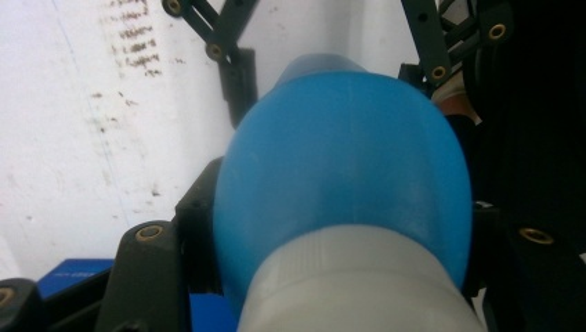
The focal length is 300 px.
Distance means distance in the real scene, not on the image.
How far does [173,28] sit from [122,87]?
0.233ft

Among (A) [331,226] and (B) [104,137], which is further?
(B) [104,137]

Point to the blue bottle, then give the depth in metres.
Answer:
(346,159), 0.067 metres

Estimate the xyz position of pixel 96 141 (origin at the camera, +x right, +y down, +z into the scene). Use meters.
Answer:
(-0.185, -0.022, 0.281)

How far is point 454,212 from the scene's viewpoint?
6.9 cm

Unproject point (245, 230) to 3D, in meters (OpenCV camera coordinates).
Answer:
(-0.011, 0.015, 0.070)

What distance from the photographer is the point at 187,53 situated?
9.61 inches

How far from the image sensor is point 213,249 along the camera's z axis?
0.080m

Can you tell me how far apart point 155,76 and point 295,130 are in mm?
227

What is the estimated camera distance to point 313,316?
0.042 m

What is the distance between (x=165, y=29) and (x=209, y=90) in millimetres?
57

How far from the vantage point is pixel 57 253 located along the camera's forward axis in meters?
0.337

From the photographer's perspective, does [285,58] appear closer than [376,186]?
No

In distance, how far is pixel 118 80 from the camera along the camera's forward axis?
0.257m

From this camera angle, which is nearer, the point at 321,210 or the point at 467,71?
the point at 321,210

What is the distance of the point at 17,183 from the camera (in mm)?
306

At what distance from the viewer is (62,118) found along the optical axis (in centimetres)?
27.5

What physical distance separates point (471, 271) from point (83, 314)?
0.092 metres

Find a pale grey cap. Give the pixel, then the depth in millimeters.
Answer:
[360,284], 46 millimeters
